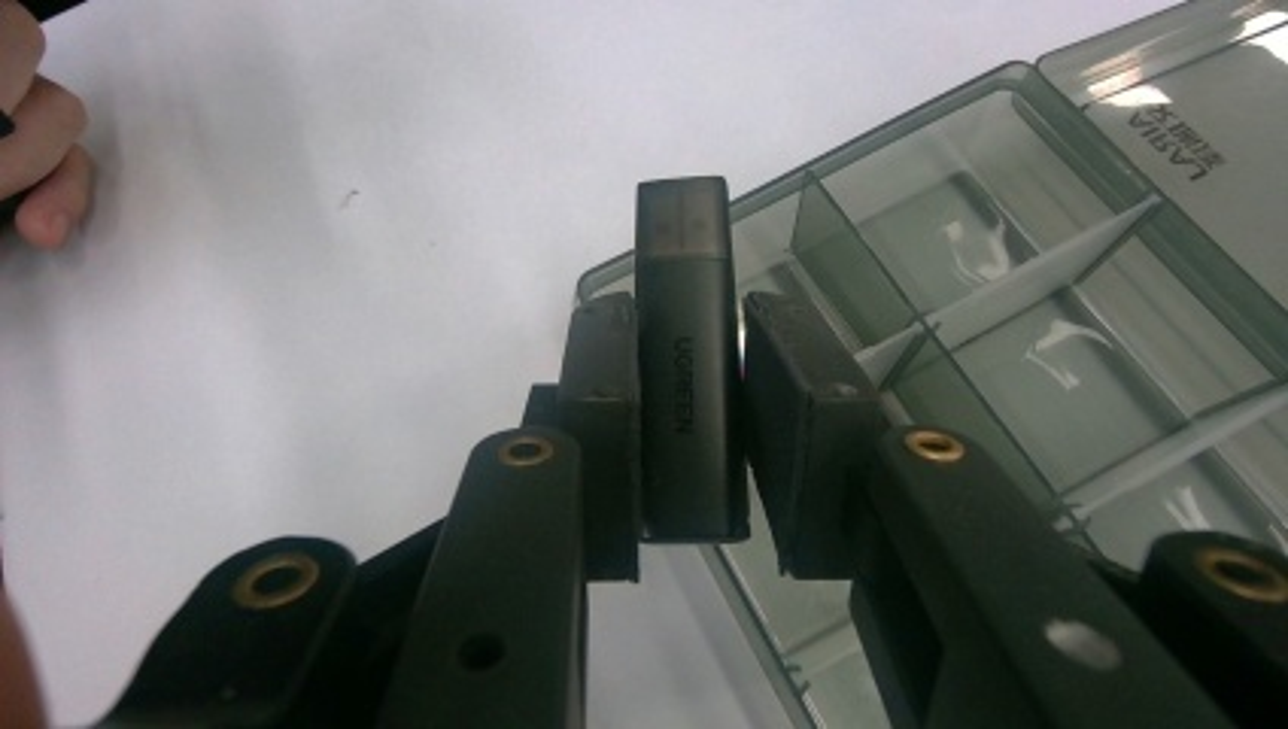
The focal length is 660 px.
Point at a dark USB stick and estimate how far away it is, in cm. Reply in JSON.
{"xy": [694, 472], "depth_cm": 9.2}
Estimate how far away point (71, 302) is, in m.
0.22
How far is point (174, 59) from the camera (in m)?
0.26
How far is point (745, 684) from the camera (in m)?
0.16
